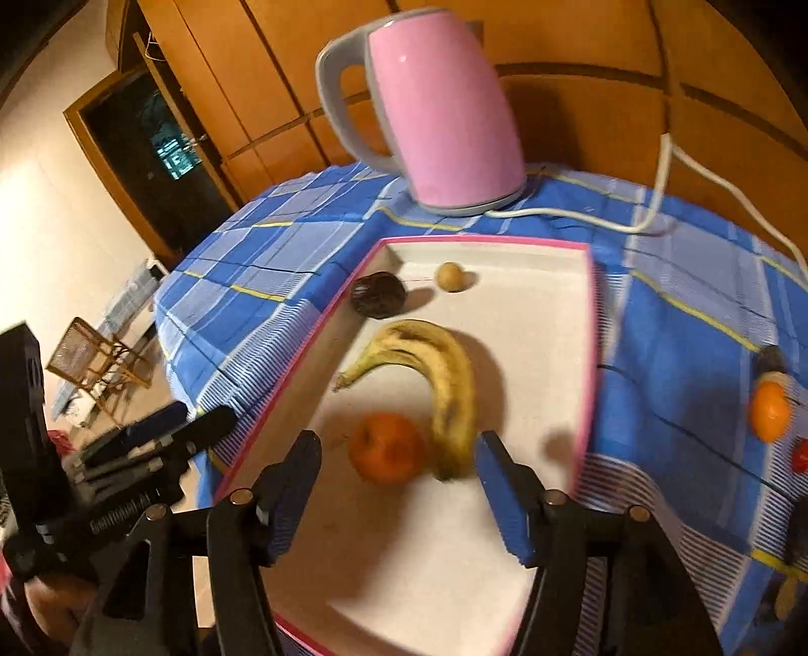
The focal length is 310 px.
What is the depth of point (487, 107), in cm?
22.4
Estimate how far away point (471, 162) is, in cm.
26.8
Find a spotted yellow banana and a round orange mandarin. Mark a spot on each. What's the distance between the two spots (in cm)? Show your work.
Spotted yellow banana: at (445, 384), depth: about 16.8 cm
Round orange mandarin: at (387, 447), depth: about 14.9 cm
Difference across the image: about 4.3 cm
Depth difference = 16.8 - 14.9 = 1.9 cm
Straight-line distance = sqrt(difference across the image^2 + depth difference^2) = sqrt(4.3^2 + 1.9^2) = 4.7 cm
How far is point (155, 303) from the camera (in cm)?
61.9
